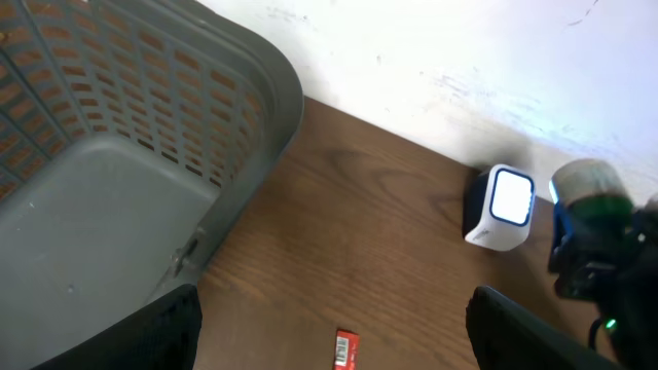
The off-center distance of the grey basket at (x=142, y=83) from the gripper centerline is 8.1 inches to the left.
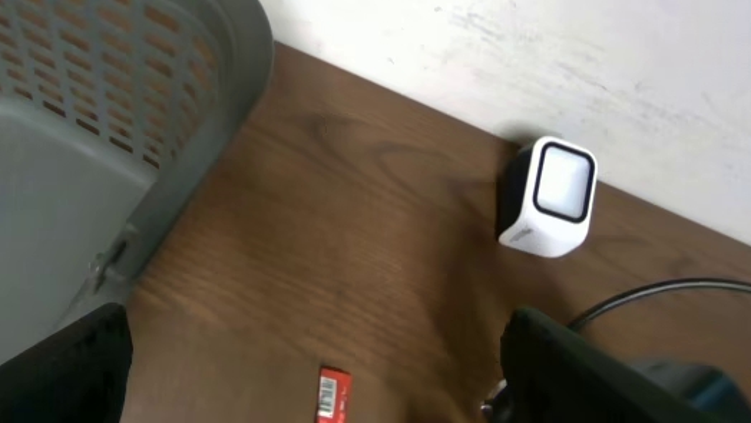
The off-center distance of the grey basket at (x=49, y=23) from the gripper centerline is 8.1 inches to the left.
